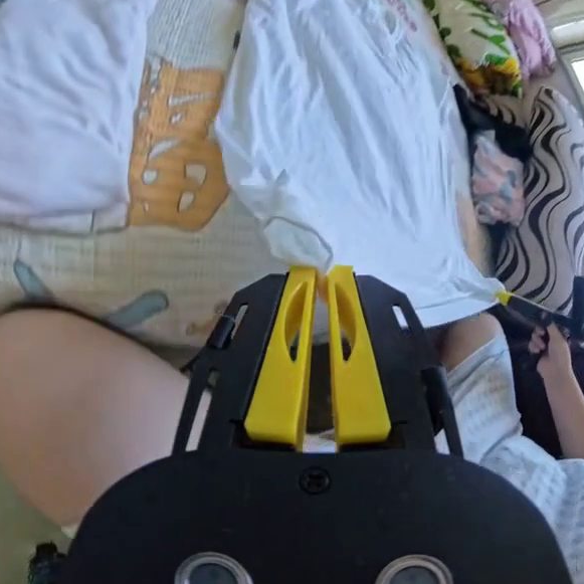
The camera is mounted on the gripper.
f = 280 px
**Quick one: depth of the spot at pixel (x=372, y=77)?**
318 mm

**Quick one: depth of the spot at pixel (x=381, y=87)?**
332 mm

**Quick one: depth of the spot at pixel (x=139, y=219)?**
168 mm

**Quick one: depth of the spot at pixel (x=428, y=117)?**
445 mm

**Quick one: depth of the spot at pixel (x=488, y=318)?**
500 mm

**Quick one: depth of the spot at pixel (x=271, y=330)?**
92 mm

